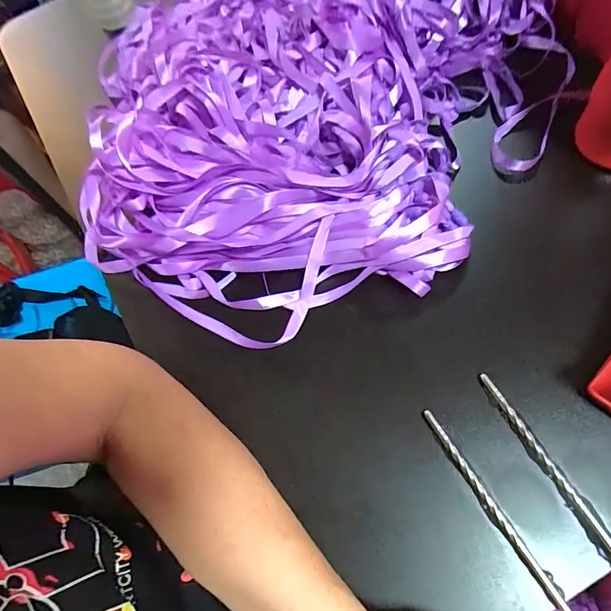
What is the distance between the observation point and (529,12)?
44.4cm

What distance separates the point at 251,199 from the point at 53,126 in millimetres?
639

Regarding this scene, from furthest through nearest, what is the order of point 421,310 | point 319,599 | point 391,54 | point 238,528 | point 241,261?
point 421,310 → point 391,54 → point 241,261 → point 238,528 → point 319,599

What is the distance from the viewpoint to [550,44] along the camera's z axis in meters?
0.425

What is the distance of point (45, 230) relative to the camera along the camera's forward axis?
5.702 ft

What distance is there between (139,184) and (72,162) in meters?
0.605

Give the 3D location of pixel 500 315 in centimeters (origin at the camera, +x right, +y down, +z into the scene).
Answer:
(25.4, 1.6, 53.0)

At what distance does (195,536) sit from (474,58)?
1.577 ft

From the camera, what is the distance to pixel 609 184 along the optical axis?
0.410 m

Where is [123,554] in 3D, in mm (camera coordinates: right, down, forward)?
(-112, 155, 250)

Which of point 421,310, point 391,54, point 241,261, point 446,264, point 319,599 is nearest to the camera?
point 319,599

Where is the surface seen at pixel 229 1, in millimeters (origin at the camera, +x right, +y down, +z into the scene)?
(-76, -317, 523)

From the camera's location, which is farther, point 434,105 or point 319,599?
point 434,105

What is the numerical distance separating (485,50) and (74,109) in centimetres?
65.2

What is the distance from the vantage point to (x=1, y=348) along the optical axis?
0.249 meters

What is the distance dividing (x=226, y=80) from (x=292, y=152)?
0.092m

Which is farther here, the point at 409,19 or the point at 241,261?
the point at 409,19

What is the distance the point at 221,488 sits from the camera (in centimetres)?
23.9

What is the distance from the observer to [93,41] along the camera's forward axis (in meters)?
0.645

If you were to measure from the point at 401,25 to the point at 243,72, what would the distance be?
153 millimetres

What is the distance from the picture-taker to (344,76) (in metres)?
0.405

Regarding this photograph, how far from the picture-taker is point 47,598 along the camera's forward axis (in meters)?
0.199

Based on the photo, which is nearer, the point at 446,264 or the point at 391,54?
the point at 446,264
